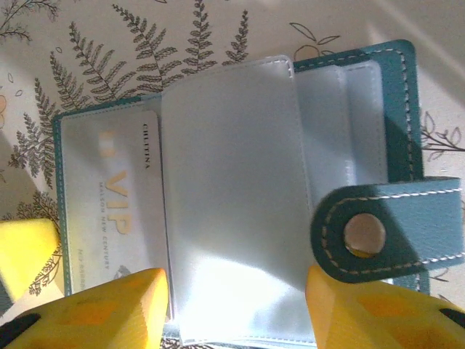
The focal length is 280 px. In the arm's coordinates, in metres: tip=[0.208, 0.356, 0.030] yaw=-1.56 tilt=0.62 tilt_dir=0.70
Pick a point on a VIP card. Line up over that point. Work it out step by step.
VIP card: pixel (113, 211)
Spot straight below the gripper: (239, 281)
Error right in the image ≈ -0.061 m
Error up in the image ≈ 0.022 m
Image right, in the arm's axes = (cos(yaw), sin(yaw)) = (cos(-1.56), sin(-1.56)) = (0.011, -1.000)
Image up, in the arm's axes = (-sin(yaw), cos(yaw)) = (1.000, 0.011)
Move = error right × image right + error up × image up = -0.061 × (0.011, -1.000) + 0.022 × (1.000, 0.011) = (0.021, 0.061) m
Goal = tip + move = (0.208, 0.356) + (0.021, 0.061) = (0.229, 0.417) m
Length of the move = √(0.021² + 0.061²) = 0.065 m
Lined up before the move (within 0.02 m)? 0.065 ≥ 0.02, so no
